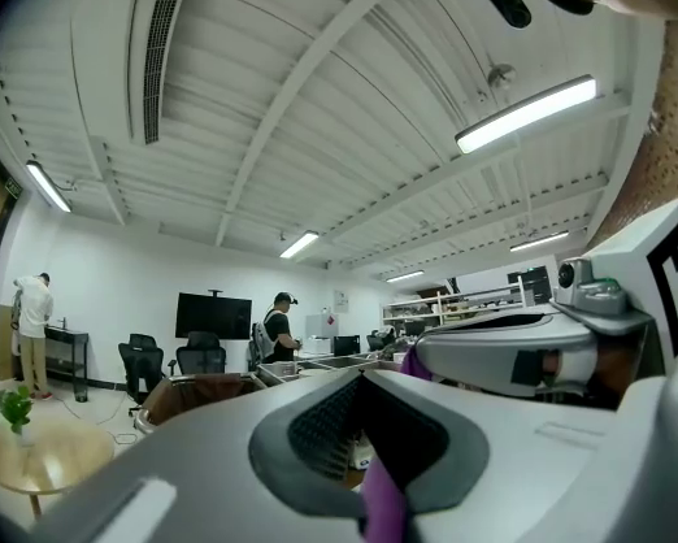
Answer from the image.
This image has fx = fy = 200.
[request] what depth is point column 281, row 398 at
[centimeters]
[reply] Point column 281, row 398 has a depth from the camera of 7.7 cm.
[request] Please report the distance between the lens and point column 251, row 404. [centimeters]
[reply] From the viewpoint of this photo, point column 251, row 404 is 7.1 cm away.
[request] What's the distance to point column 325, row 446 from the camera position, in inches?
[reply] The camera sees point column 325, row 446 at a depth of 3.0 in.
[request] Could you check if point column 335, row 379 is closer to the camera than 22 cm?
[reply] yes
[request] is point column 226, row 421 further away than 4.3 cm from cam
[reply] yes
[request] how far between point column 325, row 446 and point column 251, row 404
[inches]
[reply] The actual distance between point column 325, row 446 and point column 251, row 404 is close to 1.6 in.
